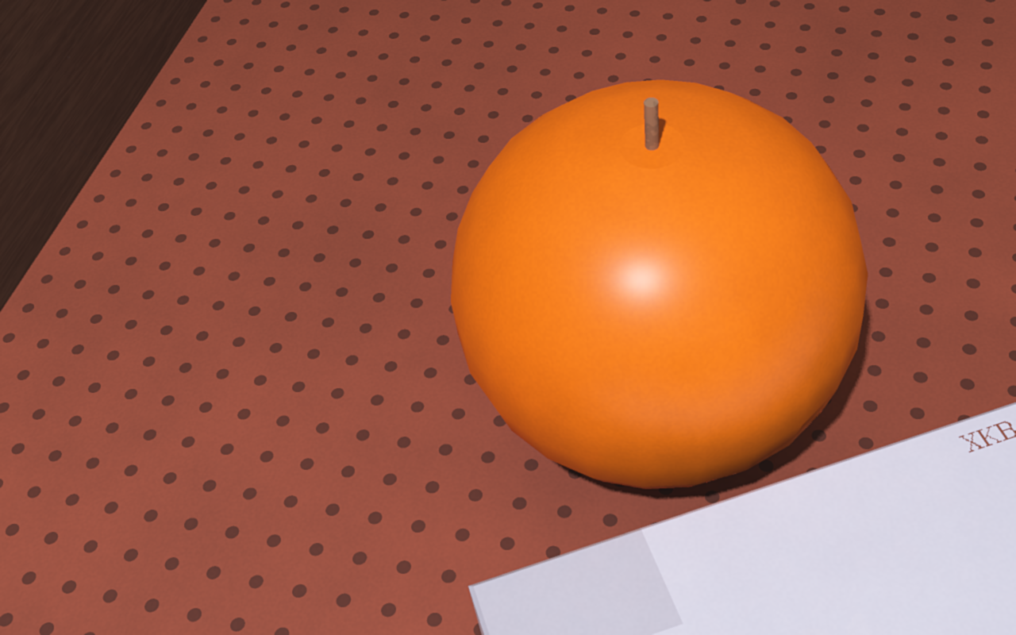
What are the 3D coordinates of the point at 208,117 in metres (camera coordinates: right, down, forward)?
(-0.087, -0.058, 0.361)

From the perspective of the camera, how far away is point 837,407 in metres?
0.28

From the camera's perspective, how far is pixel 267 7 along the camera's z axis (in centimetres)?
39.2

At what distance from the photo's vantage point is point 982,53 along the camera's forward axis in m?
0.34

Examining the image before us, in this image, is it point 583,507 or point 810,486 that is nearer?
point 810,486

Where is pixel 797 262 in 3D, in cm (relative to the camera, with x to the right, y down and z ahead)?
(5.1, -1.0, 21.9)

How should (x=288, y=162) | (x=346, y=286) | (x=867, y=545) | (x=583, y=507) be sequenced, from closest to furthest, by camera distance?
(x=867, y=545), (x=583, y=507), (x=346, y=286), (x=288, y=162)

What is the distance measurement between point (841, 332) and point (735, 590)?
0.05 meters

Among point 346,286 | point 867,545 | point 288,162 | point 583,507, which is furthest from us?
point 288,162

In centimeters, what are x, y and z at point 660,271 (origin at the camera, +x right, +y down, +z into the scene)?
(2.6, -0.8, 21.4)

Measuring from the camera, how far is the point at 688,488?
0.875 ft

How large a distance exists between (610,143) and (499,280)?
3.2 centimetres

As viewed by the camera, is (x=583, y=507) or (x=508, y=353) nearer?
(x=508, y=353)

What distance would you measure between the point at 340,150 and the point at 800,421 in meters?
0.17

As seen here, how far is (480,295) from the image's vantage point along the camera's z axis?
0.23 m

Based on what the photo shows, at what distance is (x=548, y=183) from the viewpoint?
0.23m

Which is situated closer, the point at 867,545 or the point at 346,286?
the point at 867,545

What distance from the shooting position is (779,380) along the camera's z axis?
0.727 feet

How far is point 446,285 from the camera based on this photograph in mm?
311

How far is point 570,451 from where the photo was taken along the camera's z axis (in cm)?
23.5

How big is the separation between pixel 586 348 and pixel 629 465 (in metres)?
0.03

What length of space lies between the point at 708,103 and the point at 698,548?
0.08 metres

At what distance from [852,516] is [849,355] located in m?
0.04
